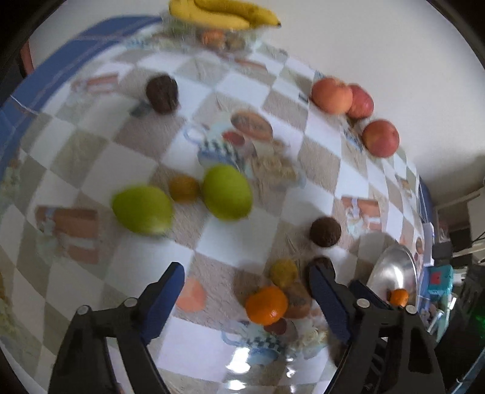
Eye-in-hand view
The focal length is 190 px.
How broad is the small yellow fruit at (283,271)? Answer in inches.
Just about 1.0 inches.
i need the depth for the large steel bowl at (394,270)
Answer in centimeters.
Around 24.4 centimeters.
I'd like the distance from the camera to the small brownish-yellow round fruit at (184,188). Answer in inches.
5.8 inches, roughly.
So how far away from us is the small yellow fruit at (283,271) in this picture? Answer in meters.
The camera is 0.159 meters from the small yellow fruit at (283,271).
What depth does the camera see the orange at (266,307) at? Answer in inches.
Its depth is about 5.3 inches.
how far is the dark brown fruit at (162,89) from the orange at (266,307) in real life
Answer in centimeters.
roughly 23.3 centimeters
